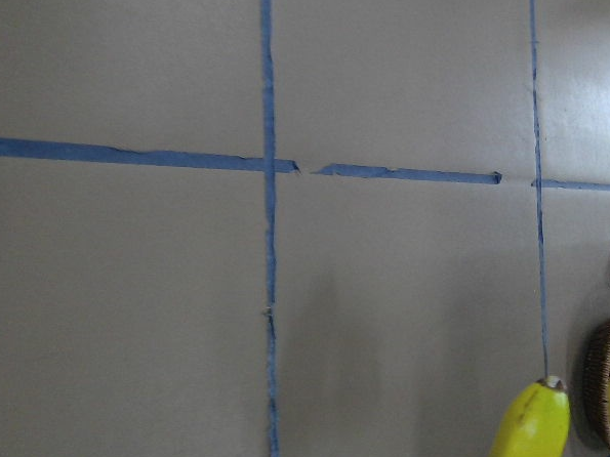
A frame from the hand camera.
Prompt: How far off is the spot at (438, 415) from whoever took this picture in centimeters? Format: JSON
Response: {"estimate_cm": 45.6}

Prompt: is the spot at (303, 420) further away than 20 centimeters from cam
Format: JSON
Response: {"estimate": true}

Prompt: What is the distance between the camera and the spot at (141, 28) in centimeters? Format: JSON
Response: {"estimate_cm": 29.6}

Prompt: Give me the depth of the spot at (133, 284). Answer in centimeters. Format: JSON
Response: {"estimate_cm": 28.8}

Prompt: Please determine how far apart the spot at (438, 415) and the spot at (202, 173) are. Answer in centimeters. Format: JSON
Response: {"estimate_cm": 32.2}

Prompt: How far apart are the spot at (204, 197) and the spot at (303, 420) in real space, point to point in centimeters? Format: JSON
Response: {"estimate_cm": 18.4}

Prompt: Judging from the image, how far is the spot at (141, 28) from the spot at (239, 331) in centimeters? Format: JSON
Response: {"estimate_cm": 20.7}

